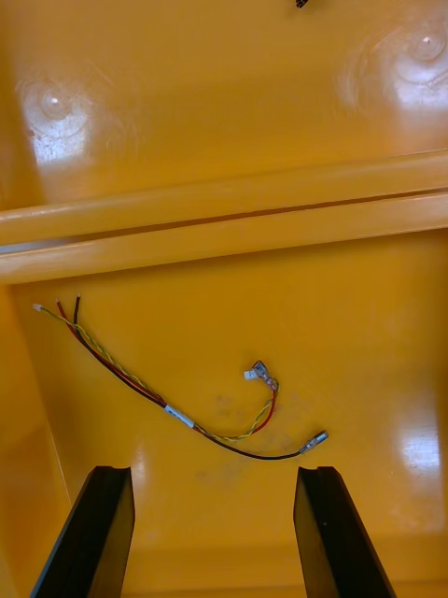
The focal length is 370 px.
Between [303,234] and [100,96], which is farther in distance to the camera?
[100,96]

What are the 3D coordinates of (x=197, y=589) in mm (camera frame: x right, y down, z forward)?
(-15, 231, 289)

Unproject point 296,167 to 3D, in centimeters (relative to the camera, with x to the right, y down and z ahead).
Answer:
(4.6, -7.5, 21.1)

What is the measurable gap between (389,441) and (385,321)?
8.5cm

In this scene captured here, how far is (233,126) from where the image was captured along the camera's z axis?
8.20 inches

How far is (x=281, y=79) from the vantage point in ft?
0.658

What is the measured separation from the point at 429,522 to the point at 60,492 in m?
0.270

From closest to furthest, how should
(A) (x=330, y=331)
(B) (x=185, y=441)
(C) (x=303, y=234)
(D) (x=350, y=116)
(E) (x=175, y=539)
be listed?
(C) (x=303, y=234) → (D) (x=350, y=116) → (A) (x=330, y=331) → (B) (x=185, y=441) → (E) (x=175, y=539)

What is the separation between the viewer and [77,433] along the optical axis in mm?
263

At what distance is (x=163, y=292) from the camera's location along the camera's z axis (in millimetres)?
234

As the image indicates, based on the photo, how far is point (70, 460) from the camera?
0.268 metres

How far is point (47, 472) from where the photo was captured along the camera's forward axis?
0.849 feet

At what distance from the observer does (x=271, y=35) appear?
0.642ft

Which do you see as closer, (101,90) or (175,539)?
(101,90)

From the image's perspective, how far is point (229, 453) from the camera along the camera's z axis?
25.8 centimetres

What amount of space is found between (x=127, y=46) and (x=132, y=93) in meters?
0.024

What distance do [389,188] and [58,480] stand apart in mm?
285
